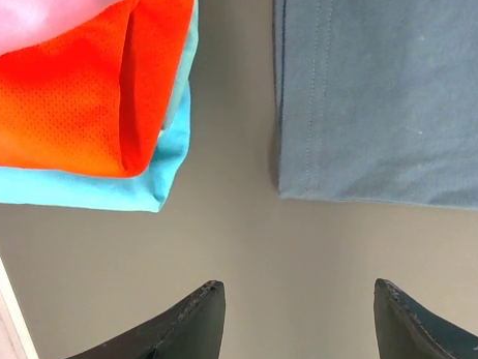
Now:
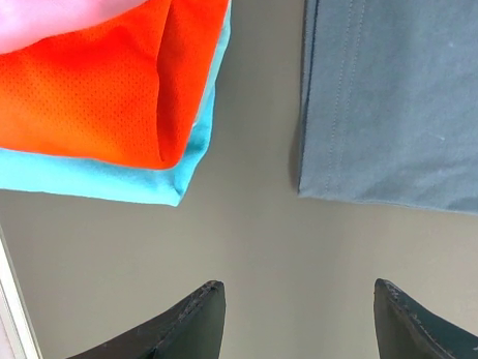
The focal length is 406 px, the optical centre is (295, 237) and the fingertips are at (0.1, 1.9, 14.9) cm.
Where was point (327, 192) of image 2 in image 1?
[307, 192]
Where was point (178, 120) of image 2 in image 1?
[143, 129]
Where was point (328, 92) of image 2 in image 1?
[302, 92]
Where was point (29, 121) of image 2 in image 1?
out of view
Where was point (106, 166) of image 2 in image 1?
[76, 176]
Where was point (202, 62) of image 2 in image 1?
[167, 70]
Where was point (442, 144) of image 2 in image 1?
[420, 138]
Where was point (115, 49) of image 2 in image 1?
[74, 61]
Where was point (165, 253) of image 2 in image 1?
[153, 259]
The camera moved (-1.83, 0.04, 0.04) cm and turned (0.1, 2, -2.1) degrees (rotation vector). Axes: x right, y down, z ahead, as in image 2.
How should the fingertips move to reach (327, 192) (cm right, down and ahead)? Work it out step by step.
Match in image 1: (307, 192)
Lens distortion: small
Corrected for the turn = (307, 192) rotated by (-0.1, -2, 2.1) degrees = (294, 193)
Parallax in x = 294 - 327 = -33 px
Pixels from centre = 294 - 295 = -1 px
Depth = (focal length * move right - pixels from centre * move ahead) / parallax = (406 * (-1.83) - (-1) * 0.04) / (-33) = (-742.98 - (-0.04)) / (-33) = -742.94 / (-33) = 22.5 cm
Right of the camera = (x - centre x) * depth / focal length = (327 - 295) * 22.5 / 406 = 1.8 cm
Down from the camera = (y - centre y) * depth / focal length = (192 - 237) * 22.5 / 406 = -2.5 cm
From the fingertips = (right, down, depth) - fingertips = (1.8, -2.5, 22.5) - (0.1, 1.9, 14.9) = (1.7, -4.4, 7.6) cm
Would the fingertips close on that exact spot? no
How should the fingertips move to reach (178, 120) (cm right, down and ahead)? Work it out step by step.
Match in image 1: (143, 129)
Lens distortion: small
Corrected for the turn = (143, 129) rotated by (-0.1, -2, 2.1) degrees = (131, 122)
Parallax in x = 131 - 178 = -47 px
Pixels from centre = 131 - 295 = -164 px
Depth = (focal length * move right - pixels from centre * move ahead) / parallax = (406 * (-1.83) - (-164) * 0.04) / (-47) = (-742.98 - (-6.56)) / (-47) = -736.42 / (-47) = 15.7 cm
Right of the camera = (x - centre x) * depth / focal length = (178 - 295) * 15.7 / 406 = -4.5 cm
Down from the camera = (y - centre y) * depth / focal length = (120 - 237) * 15.7 / 406 = -4.5 cm
From the fingertips = (right, down, depth) - fingertips = (-4.5, -4.5, 15.7) - (0.1, 1.9, 14.9) = (-4.6, -6.4, 0.8) cm
Would the fingertips close on that exact spot? no
